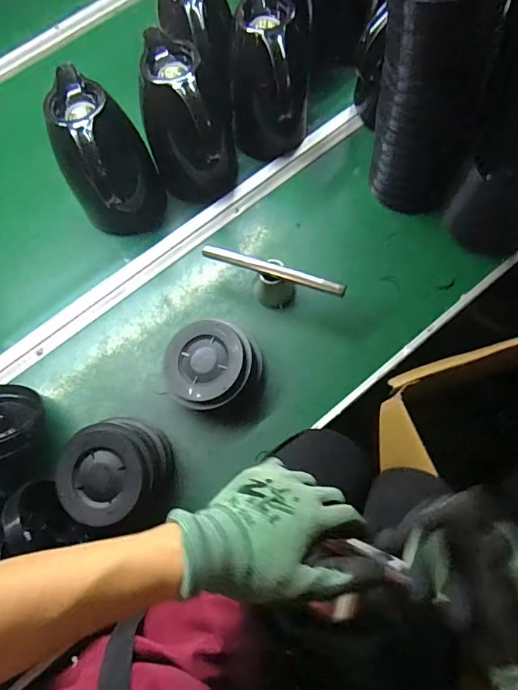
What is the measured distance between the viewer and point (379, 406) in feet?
2.077

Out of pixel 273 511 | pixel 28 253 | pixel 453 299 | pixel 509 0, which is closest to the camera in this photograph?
pixel 273 511

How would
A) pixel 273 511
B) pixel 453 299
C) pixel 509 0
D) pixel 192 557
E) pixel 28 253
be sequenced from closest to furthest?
1. pixel 192 557
2. pixel 273 511
3. pixel 509 0
4. pixel 453 299
5. pixel 28 253

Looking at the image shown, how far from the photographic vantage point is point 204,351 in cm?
60.3

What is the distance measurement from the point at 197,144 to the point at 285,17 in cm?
20.1

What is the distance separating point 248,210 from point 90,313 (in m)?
0.292

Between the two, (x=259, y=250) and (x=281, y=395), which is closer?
(x=281, y=395)

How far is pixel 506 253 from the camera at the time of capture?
657 millimetres

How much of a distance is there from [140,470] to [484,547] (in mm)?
362

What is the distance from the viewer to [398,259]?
67.8cm

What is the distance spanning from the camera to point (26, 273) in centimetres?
74.1

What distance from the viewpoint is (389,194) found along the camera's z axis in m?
0.707

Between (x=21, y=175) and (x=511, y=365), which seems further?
(x=21, y=175)

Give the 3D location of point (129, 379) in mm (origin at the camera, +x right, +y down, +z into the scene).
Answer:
(-182, 49, 646)

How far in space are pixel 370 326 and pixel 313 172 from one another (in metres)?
0.274

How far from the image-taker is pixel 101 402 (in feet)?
2.093

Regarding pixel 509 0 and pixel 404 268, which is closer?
pixel 509 0

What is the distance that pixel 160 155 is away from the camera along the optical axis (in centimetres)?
69.2

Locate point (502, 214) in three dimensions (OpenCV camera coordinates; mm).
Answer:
(329, -177, 620)

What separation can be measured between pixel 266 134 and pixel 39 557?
25.72 inches

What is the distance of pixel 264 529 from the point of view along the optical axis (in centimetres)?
32.6

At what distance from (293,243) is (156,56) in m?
0.310

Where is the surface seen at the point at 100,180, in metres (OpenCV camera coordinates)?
(-0.202, -0.210, 0.584)
